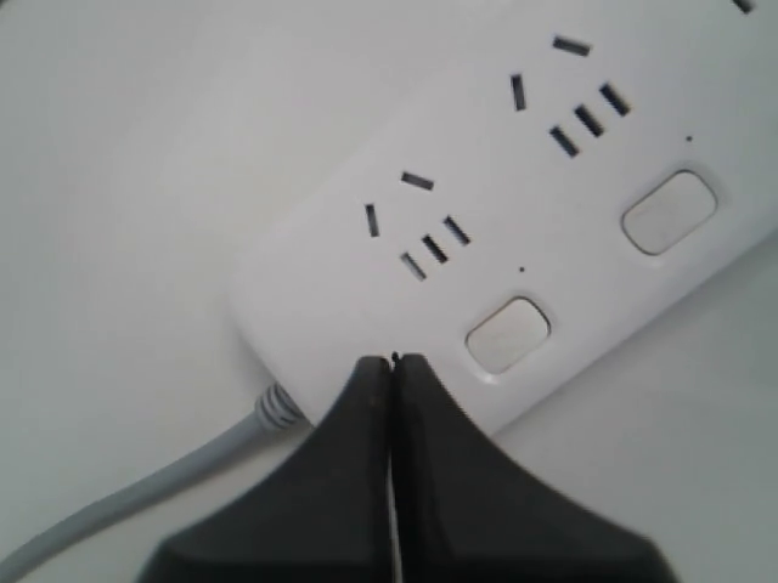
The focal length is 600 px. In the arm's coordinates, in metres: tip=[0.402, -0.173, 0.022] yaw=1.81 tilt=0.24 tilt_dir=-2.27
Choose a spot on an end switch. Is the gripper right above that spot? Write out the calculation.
End switch: pixel (508, 335)
Going straight down, the gripper lands at: (414, 360)
Gap right in the picture ≈ 0.022 m
Gap up in the picture ≈ 0.015 m
Picture right, in the arm's axes = (cos(yaw), sin(yaw)) = (cos(1.81), sin(1.81)) = (-0.237, 0.972)
Picture up, in the arm's axes = (-sin(yaw), cos(yaw)) = (-0.972, -0.237)
Move = gap right × picture right + gap up × picture up = 0.022 × (-0.237, 0.972) + 0.015 × (-0.972, -0.237) = (-0.020, 0.018) m
New position = tip + move = (0.402, -0.173) + (-0.020, 0.018) = (0.382, -0.155) m
Distance to move = √((-0.020)² + 0.018²) = 0.027 m
Lined up (within 0.02 m)? 0.027 ≥ 0.02, so no
